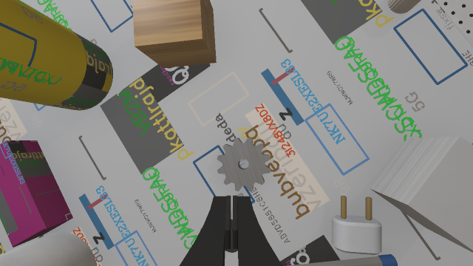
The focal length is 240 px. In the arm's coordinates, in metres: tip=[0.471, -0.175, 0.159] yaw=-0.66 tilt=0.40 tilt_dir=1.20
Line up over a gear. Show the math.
Gear: pixel (239, 172)
Going straight down, the gripper lands at: (242, 181)
Error right in the picture ≈ -0.003 m
Error up in the picture ≈ 0.008 m
Picture right, in the arm's axes = (cos(yaw), sin(yaw)) = (cos(-0.66), sin(-0.66)) = (0.790, -0.613)
Picture up, in the arm's axes = (-sin(yaw), cos(yaw)) = (0.613, 0.790)
Move = error right * picture right + error up * picture up = -0.003 * (0.790, -0.613) + 0.008 * (0.613, 0.790) = (0.003, 0.008) m
Goal = tip + move = (0.471, -0.175) + (0.003, 0.008) = (0.474, -0.167) m
Distance to move = sqrt(0.003^2 + 0.008^2) = 0.009 m
Lined up before moving (within 0.02 m)? 0.009 < 0.02, so yes
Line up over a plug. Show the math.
Plug: pixel (356, 231)
Going straight down, the gripper lands at: (242, 181)
Error right in the picture ≈ 0.086 m
Error up in the picture ≈ -0.034 m
Picture right, in the arm's axes = (cos(yaw), sin(yaw)) = (cos(-0.66), sin(-0.66)) = (0.790, -0.613)
Picture up, in the arm's axes = (-sin(yaw), cos(yaw)) = (0.613, 0.790)
Move = error right * picture right + error up * picture up = 0.086 * (0.790, -0.613) + (-0.034) * (0.613, 0.790) = (0.047, -0.080) m
Goal = tip + move = (0.471, -0.175) + (0.047, -0.080) = (0.518, -0.255) m
Distance to move = sqrt(0.047^2 + (-0.080)^2) = 0.093 m
Lined up before moving (within 0.02 m)? 0.093 >= 0.02, so no
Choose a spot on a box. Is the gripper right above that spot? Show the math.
Box: pixel (29, 193)
Going straight down, the gripper lands at: (242, 181)
Error right in the picture ≈ -0.179 m
Error up in the picture ≈ -0.009 m
Picture right, in the arm's axes = (cos(yaw), sin(yaw)) = (cos(-0.66), sin(-0.66)) = (0.790, -0.613)
Picture up, in the arm's axes = (-sin(yaw), cos(yaw)) = (0.613, 0.790)
Move = error right * picture right + error up * picture up = -0.179 * (0.790, -0.613) + (-0.009) * (0.613, 0.790) = (-0.147, 0.103) m
Goal = tip + move = (0.471, -0.175) + (-0.147, 0.103) = (0.324, -0.072) m
Distance to move = sqrt((-0.147)^2 + 0.103^2) = 0.179 m
Lined up (within 0.02 m)? 0.179 >= 0.02, so no
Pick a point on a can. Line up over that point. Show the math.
Can: pixel (49, 61)
Going straight down, the gripper lands at: (242, 181)
Error right in the picture ≈ -0.124 m
Error up in the picture ≈ 0.087 m
Picture right, in the arm's axes = (cos(yaw), sin(yaw)) = (cos(-0.66), sin(-0.66)) = (0.790, -0.613)
Picture up, in the arm's axes = (-sin(yaw), cos(yaw)) = (0.613, 0.790)
Move = error right * picture right + error up * picture up = -0.124 * (0.790, -0.613) + 0.087 * (0.613, 0.790) = (-0.045, 0.145) m
Goal = tip + move = (0.471, -0.175) + (-0.045, 0.145) = (0.426, -0.030) m
Distance to move = sqrt((-0.045)^2 + 0.145^2) = 0.152 m
Lined up before moving (within 0.02 m)? 0.152 >= 0.02, so no
